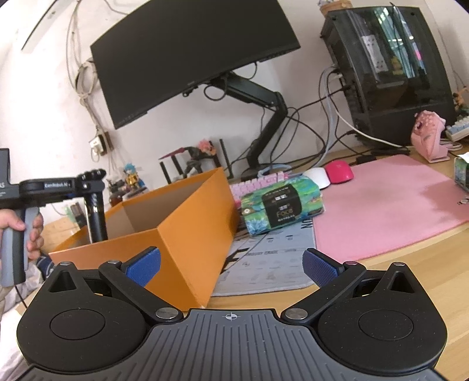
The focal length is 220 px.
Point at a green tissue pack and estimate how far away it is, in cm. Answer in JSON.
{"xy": [292, 200], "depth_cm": 33.4}
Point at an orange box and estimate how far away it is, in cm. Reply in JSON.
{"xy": [189, 219], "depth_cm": 25.7}
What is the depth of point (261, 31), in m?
0.422
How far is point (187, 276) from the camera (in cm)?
22.0
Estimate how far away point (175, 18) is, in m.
0.440
